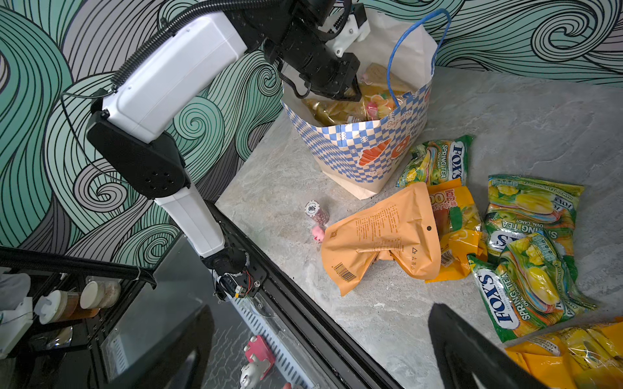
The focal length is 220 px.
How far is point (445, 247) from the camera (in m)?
0.410
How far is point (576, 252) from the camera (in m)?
0.381
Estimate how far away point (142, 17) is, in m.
0.516
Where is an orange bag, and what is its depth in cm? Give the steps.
Position in the image: (390, 231)
Edges: (321, 252), (435, 228)
Span in the image = sqrt((435 - 321)**2 + (252 - 228)**2) = 116 px
True span ~ 23.3 cm
Depth = focal length * true span / span in the image = 220 * 23.3 / 116 = 44.2 cm
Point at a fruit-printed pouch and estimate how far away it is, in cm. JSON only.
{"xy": [533, 297], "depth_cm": 34.7}
